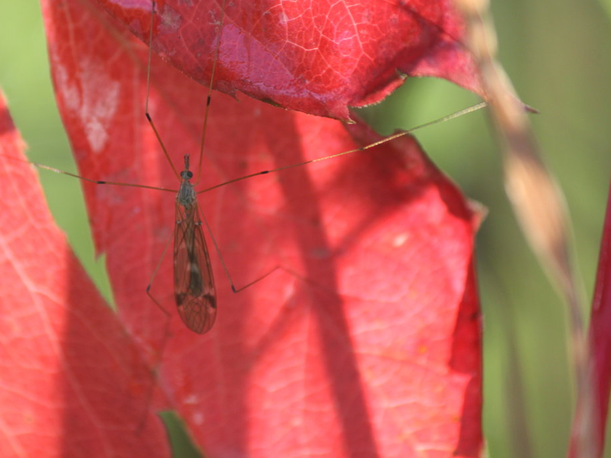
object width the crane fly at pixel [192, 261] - 0.3 cm
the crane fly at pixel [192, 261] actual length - 1.5 cm
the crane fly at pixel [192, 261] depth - 7.5 cm
